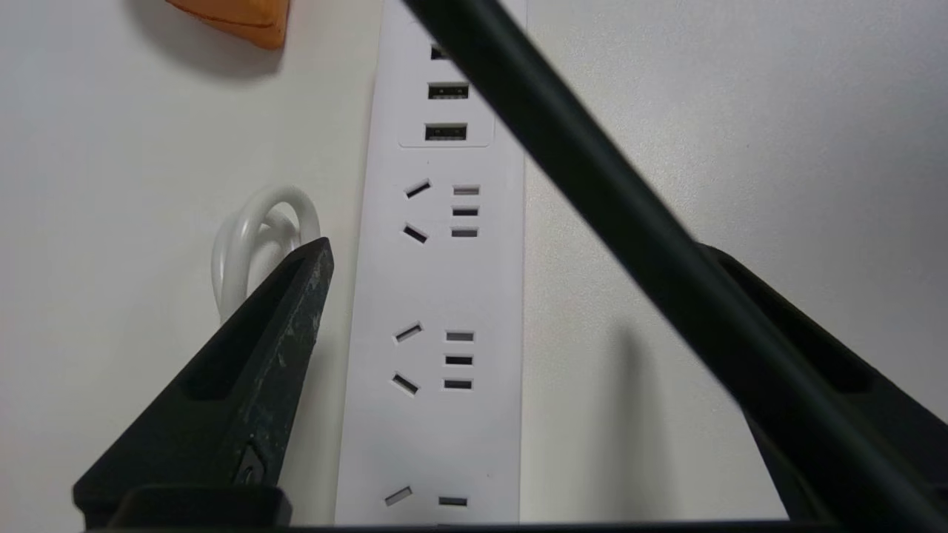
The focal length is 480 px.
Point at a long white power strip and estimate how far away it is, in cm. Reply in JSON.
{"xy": [429, 461], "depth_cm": 12.7}
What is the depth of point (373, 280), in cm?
14.0
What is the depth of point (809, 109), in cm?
16.8
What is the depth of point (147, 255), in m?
0.187
